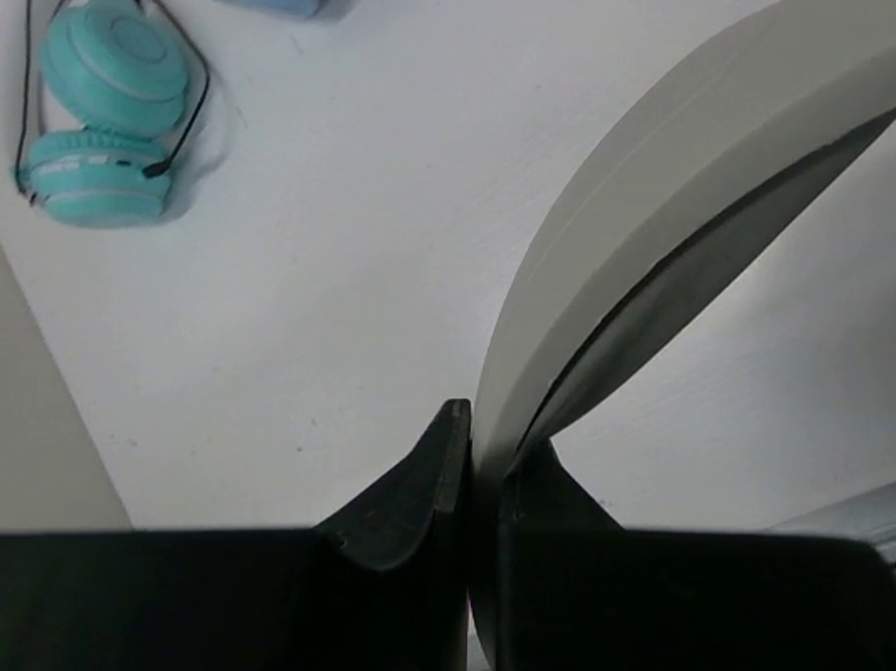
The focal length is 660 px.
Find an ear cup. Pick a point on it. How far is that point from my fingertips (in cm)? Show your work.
Where the fingertips would meet: pixel (494, 419), depth ≈ 14.9 cm
Ear cup: pixel (86, 175), depth ≈ 41.3 cm
Forward = object depth − fingertip depth = 41.3 − 14.9 = 26.4 cm
Right of the fingertips ≈ -26.8 cm
Down from the fingertips ≈ -12.4 cm
Straight-line distance = √(forward² + right² + down²) = √(26.4² + (-26.8)² + (-12.4)²) = 39.6 cm
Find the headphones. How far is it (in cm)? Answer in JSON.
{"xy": [111, 66], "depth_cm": 39.5}
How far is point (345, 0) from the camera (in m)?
0.39
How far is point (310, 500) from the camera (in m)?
0.46
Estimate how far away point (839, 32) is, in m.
0.08
